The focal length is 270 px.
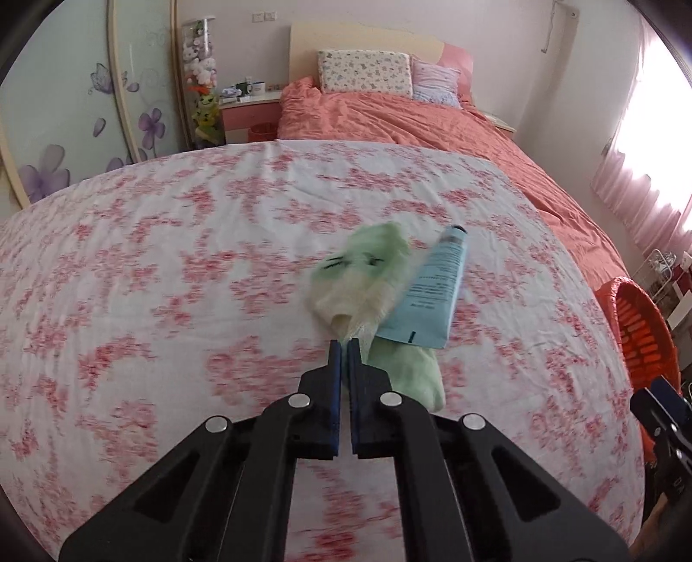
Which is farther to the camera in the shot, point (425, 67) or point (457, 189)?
point (425, 67)

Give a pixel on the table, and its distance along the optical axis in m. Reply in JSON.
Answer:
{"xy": [173, 268], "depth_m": 0.160}

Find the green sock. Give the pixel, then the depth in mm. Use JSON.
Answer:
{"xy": [367, 281], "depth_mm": 155}

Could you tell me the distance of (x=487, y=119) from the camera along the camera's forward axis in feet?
5.085

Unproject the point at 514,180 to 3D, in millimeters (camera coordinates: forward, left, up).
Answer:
(933, -742, 449)

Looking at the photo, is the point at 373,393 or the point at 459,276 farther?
the point at 459,276

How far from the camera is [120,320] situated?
129mm

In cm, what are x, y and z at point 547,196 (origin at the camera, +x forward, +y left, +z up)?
(89.9, -91.2, 39.1)

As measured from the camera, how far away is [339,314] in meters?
0.143

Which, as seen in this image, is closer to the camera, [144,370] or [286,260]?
[144,370]

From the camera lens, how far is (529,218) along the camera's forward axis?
10.03 inches

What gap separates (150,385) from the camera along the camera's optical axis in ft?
0.362

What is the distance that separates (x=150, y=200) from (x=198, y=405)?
21.4 cm

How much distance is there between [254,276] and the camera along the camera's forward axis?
0.532ft

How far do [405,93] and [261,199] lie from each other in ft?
6.226

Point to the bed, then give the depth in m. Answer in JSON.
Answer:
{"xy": [411, 125], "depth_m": 1.158}

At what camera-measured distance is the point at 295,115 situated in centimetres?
111.3

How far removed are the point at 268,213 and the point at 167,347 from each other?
12.6cm

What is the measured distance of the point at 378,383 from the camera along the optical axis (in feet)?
0.289

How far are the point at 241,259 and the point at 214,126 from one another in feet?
6.802
